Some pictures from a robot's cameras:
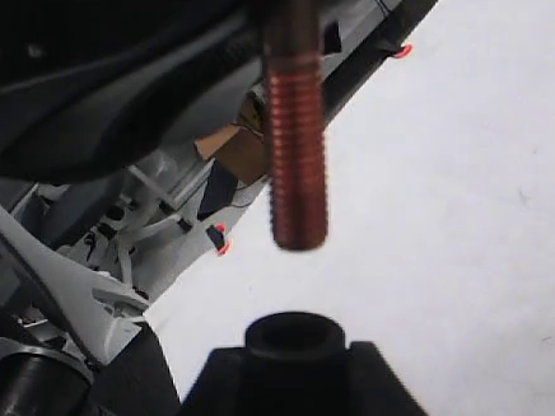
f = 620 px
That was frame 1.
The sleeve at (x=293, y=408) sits 101 mm from the camera.
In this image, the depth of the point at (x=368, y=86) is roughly 718 mm.
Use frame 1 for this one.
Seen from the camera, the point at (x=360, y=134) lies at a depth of 659 mm.
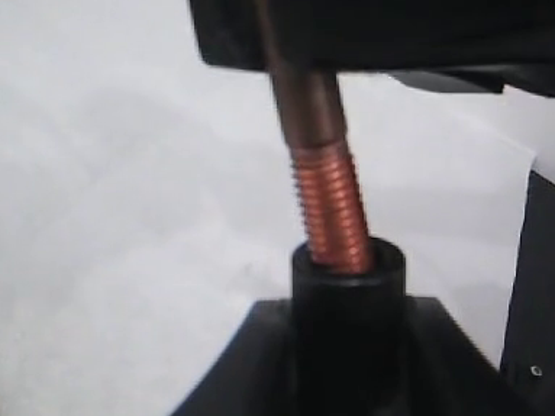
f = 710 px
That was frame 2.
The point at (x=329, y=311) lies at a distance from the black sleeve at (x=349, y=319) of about 3 mm.
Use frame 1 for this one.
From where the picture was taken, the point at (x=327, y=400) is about 102 mm away.
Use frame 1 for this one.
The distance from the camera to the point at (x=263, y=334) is 110 mm.
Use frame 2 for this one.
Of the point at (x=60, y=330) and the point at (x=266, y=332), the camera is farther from the point at (x=60, y=330).
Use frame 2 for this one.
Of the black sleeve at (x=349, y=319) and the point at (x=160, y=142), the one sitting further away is the point at (x=160, y=142).
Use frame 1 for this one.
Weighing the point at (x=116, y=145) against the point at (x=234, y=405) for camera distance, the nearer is the point at (x=234, y=405).
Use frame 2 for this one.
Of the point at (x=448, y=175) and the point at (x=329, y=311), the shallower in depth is the point at (x=329, y=311).
